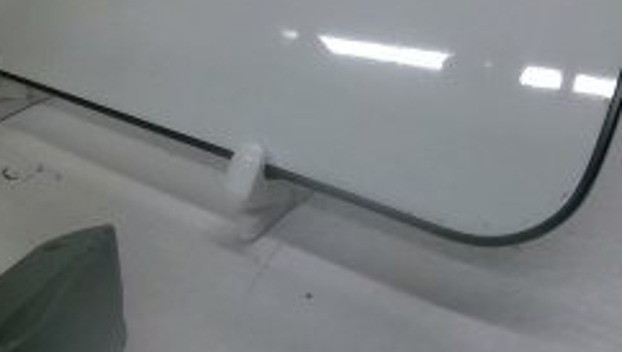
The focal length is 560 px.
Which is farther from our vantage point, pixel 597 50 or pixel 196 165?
pixel 196 165

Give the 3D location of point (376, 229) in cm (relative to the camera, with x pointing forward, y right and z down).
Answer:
(20.7, 2.5, 2.0)

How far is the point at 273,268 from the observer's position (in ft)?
0.639

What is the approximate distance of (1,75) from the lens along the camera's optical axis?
269mm

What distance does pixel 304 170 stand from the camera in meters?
0.188

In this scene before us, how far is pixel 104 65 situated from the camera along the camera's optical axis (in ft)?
0.778

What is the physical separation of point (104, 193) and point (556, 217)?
6.87 inches

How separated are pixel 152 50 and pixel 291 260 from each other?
10.2 cm

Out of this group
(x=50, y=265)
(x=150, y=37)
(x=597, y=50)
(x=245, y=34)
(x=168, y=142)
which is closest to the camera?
(x=50, y=265)

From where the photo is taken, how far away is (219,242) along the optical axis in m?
0.207

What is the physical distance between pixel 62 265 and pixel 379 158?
0.116 m

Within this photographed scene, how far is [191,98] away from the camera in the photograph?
0.214 meters

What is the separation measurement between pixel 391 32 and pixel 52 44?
15.9cm

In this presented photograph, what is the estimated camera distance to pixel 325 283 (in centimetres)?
18.8

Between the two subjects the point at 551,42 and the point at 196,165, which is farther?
the point at 196,165

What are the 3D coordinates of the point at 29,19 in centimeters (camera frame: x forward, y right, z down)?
(26.3, -12.9, -7.2)

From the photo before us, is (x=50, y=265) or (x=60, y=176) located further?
(x=60, y=176)

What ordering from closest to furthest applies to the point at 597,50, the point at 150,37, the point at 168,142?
the point at 597,50
the point at 150,37
the point at 168,142

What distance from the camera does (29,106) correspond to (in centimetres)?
29.7

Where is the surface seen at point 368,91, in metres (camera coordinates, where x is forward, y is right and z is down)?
(0.182, 0.019, -0.027)

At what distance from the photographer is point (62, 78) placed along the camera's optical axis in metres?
0.248

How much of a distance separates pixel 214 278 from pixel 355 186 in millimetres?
59
